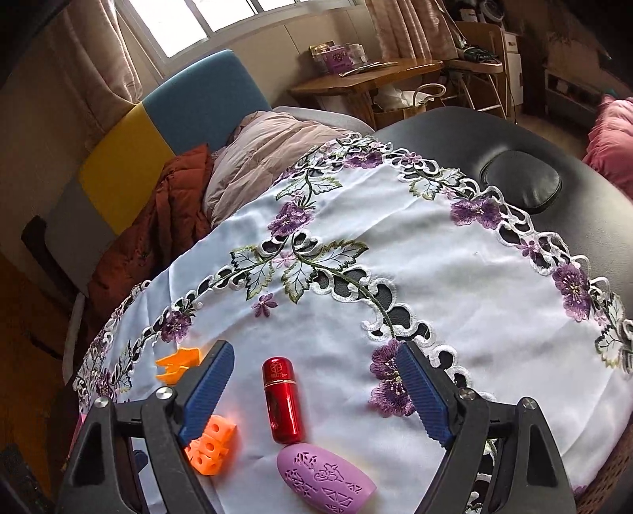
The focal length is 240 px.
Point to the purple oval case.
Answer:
[325,473]

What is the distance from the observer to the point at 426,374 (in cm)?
8.3

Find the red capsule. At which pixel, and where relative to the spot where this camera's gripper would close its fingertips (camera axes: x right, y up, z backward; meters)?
[283,399], offset (-0.025, -0.057, -0.037)

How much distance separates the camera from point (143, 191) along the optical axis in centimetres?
66.9

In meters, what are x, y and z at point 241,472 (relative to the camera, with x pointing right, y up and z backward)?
(-0.065, -0.171, -0.154)

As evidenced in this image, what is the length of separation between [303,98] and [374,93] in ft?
1.10

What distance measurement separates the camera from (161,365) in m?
0.23

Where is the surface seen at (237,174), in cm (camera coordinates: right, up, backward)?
(-16.8, 22.3, -47.7)

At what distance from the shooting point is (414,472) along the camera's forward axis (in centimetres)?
11.6

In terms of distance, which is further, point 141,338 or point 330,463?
point 141,338

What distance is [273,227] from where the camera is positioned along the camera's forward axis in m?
0.32

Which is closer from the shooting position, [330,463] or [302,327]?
[330,463]

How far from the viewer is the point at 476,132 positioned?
29.5cm

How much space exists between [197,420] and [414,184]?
30.9 cm

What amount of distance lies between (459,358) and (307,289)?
0.15 meters

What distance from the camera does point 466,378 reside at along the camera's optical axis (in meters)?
0.14

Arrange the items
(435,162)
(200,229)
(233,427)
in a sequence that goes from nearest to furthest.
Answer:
(233,427)
(435,162)
(200,229)

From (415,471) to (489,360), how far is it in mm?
97

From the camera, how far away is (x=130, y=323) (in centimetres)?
33.3
